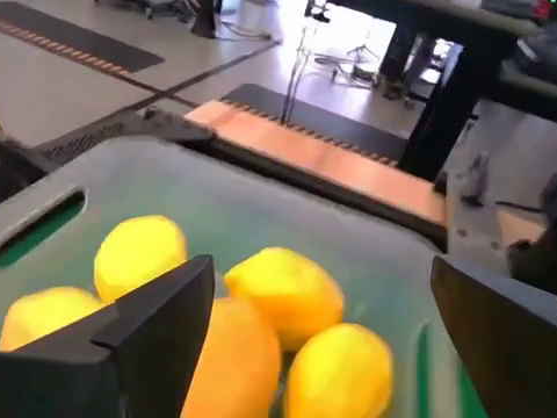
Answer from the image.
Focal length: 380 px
Find the depth of point x=176, y=326. 0.08 metres.
Kindly provide the distance between point x=60, y=88 and point x=176, y=326. 2.70 metres.
Which has more distance from the camera: point x=470, y=99 or point x=248, y=55? Point x=248, y=55.
In this picture, how far from the camera is point x=526, y=93? 0.72 metres.
What is the true 3D distance from point x=236, y=85 to point x=470, y=99? 2.34 metres.
Point x=60, y=88 vs point x=236, y=85: is the first one farther from the camera? Write 1 for yes and 0 for no. 0
